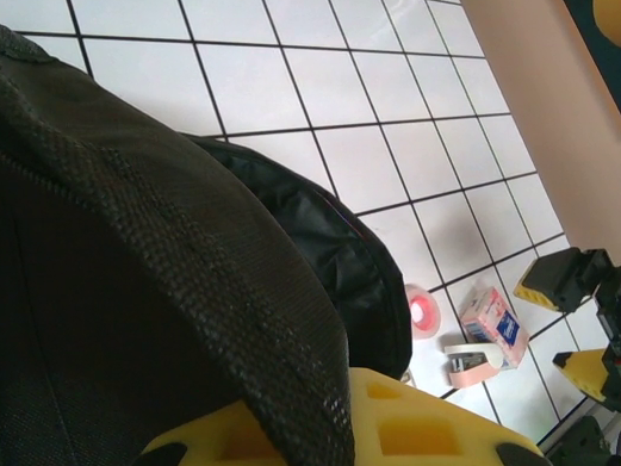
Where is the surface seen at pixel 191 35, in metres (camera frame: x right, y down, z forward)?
(-0.114, -0.189, 0.449)

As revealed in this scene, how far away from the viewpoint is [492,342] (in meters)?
0.495

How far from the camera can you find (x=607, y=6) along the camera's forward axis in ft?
2.164

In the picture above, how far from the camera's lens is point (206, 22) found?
0.463 meters

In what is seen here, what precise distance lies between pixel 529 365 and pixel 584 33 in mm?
507

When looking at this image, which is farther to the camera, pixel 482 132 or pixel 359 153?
pixel 482 132

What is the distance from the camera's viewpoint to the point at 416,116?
0.590 metres

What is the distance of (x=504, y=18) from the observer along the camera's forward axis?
77.8 cm

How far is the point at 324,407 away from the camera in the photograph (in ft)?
0.206

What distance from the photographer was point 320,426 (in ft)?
0.199

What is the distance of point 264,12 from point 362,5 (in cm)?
16.5

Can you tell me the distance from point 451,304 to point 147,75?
381 mm

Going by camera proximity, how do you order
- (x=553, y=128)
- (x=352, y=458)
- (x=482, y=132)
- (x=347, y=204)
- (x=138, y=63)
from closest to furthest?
(x=352, y=458) → (x=138, y=63) → (x=347, y=204) → (x=482, y=132) → (x=553, y=128)

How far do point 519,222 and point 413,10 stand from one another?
0.340 meters

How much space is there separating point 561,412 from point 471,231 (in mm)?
242

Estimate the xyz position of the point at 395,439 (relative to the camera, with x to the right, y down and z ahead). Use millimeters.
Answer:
(13, 32, 73)

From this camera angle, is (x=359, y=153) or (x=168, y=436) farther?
(x=359, y=153)

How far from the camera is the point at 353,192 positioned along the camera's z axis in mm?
492

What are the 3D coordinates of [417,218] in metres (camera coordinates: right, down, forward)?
(0.122, -0.016, 0.531)

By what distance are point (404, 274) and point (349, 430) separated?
0.437 m

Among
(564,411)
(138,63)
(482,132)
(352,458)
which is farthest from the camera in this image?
(482,132)

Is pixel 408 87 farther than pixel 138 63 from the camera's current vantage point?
Yes

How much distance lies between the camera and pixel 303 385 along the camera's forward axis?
0.063 m
